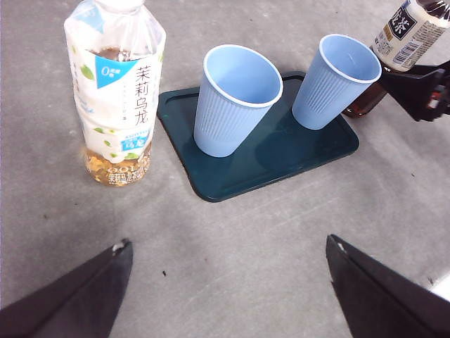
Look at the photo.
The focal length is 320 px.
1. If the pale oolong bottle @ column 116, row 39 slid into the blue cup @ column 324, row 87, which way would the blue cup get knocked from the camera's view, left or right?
right
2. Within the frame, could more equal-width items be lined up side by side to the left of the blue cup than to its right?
yes
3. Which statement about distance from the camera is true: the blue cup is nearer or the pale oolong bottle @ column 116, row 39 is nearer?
the pale oolong bottle is nearer
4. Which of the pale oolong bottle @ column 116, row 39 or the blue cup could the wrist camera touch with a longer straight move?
the blue cup
